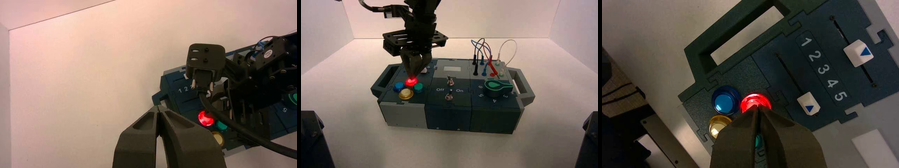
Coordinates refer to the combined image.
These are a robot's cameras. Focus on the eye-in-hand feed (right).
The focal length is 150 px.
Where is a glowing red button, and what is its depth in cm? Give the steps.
Location: (753, 101)
Edge pixels: (740, 104), (768, 100)
Size in pixels = √((768 - 740)² + (104 - 100)²) = 28 px
Real size ≈ 2.9 cm
Distance = focal length · real size / size in pixels = 150 · 2.9 / 28 = 15.5 cm
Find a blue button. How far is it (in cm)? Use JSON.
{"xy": [724, 102], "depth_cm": 15.3}
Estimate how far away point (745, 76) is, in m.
0.152
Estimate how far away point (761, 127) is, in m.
0.126
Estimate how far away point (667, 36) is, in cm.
25.8
